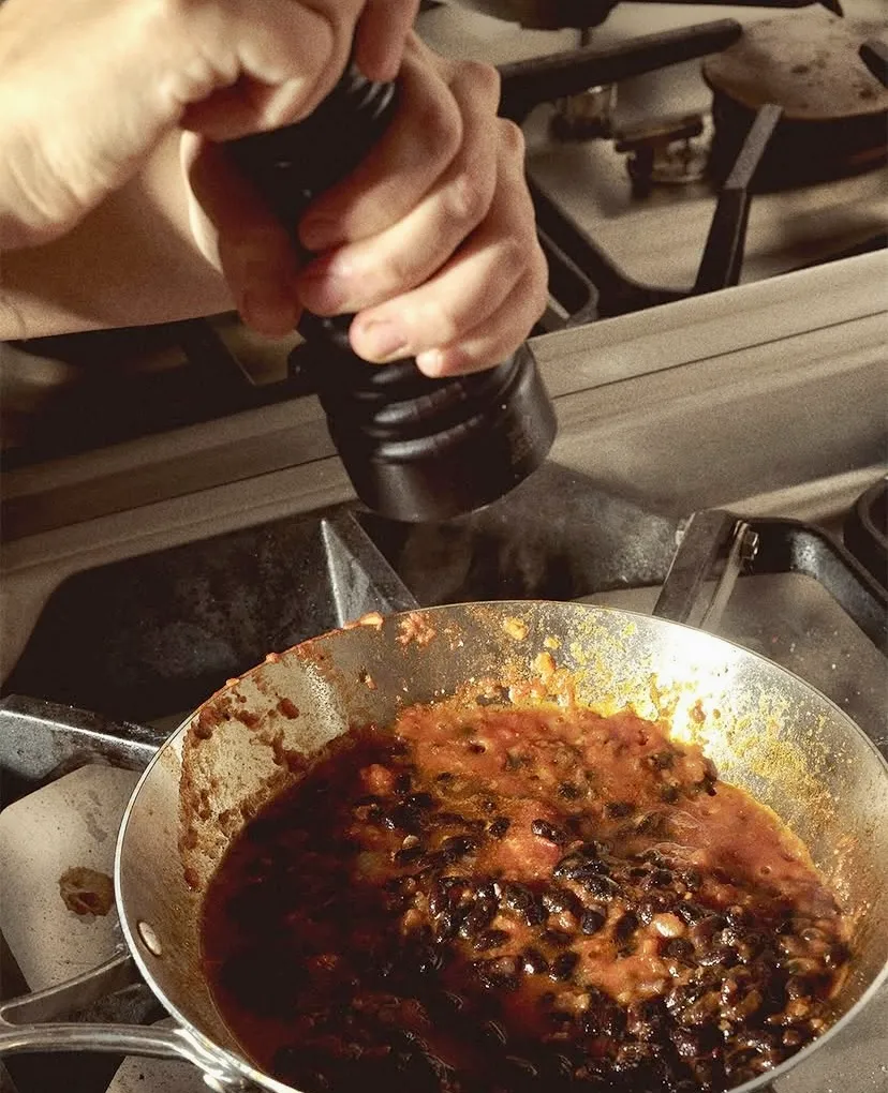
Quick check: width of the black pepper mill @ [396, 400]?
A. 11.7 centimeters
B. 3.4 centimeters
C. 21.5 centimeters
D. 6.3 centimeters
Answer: D
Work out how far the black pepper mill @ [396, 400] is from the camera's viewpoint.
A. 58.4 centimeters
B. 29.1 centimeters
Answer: A
